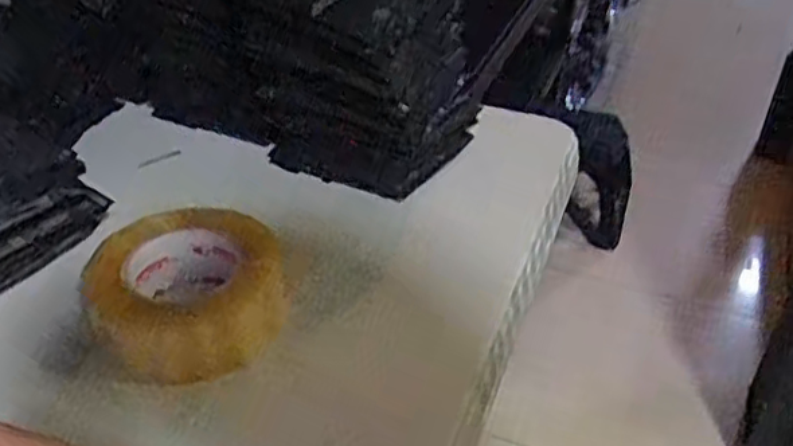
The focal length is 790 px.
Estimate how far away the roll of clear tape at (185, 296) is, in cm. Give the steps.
Endpoints: (81, 292), (287, 292)
Actual size ≈ 14.3 cm
Apparent size = 287 − 81 = 206 px
Depth = focal length × actual size / apparent size = 790 × 14.3 / 206 = 54.8 cm
